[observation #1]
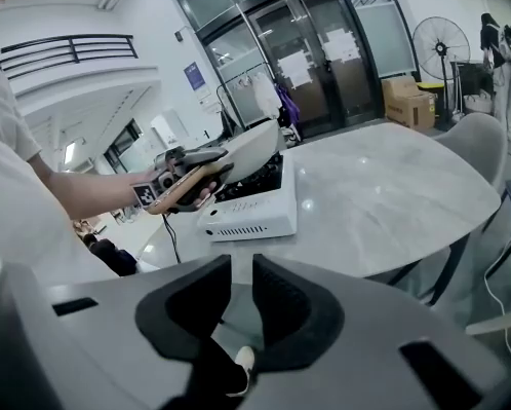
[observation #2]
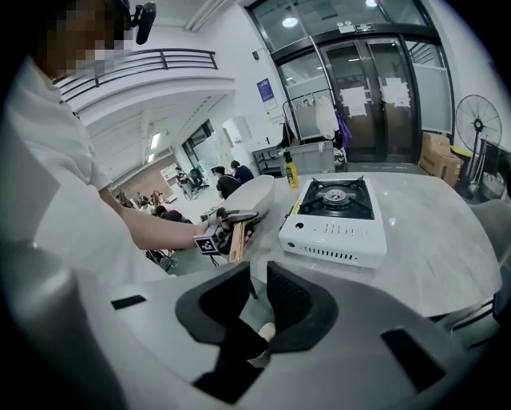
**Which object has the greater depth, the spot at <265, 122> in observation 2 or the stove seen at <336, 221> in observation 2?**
The spot at <265, 122> in observation 2 is farther.

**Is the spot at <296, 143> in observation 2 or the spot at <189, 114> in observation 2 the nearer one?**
Should be the spot at <296, 143> in observation 2.

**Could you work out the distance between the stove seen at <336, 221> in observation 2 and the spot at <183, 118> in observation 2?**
It comes to 4.73 m.

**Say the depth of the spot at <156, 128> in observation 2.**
It's 2.57 m away.

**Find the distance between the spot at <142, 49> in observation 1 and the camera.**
Its depth is about 1.75 m.

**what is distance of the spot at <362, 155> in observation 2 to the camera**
Somewhere near 2.00 m.

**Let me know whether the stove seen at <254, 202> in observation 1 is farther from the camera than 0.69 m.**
no

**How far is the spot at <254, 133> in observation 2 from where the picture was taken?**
Approximately 2.84 m.

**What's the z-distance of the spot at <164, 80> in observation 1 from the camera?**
Its depth is about 2.20 m.

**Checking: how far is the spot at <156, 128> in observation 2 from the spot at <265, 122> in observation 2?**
approx 3.19 m

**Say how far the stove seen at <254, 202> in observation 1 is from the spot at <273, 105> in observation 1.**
Somewhere around 2.32 m.

